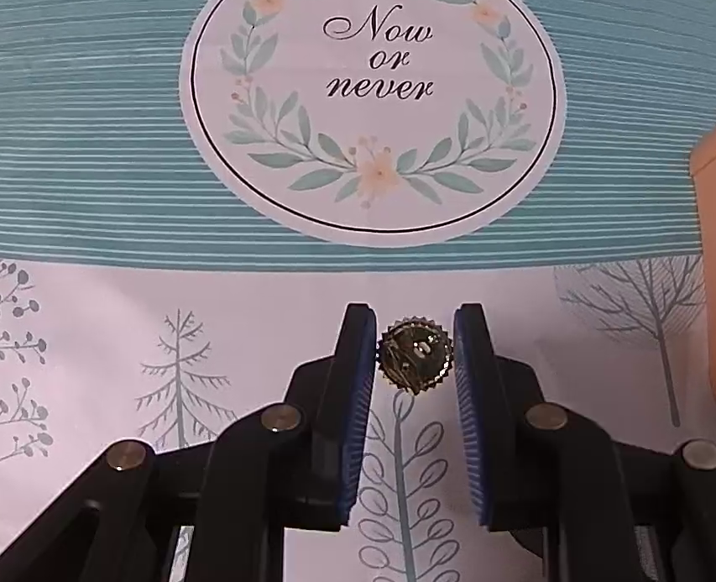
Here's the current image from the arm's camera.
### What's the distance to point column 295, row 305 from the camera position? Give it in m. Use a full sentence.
From the lens, point column 295, row 305 is about 0.210 metres away.

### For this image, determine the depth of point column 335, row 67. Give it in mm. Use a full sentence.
The z-distance from the camera to point column 335, row 67 is 239 millimetres.

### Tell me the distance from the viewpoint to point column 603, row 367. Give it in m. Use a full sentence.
Point column 603, row 367 lies at roughly 0.211 metres from the camera.

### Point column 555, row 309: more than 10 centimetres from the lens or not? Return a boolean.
true

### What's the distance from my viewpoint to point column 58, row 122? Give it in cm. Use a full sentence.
Along the camera's viewing axis, point column 58, row 122 is 22.1 centimetres out.

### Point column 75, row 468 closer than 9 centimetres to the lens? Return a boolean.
false

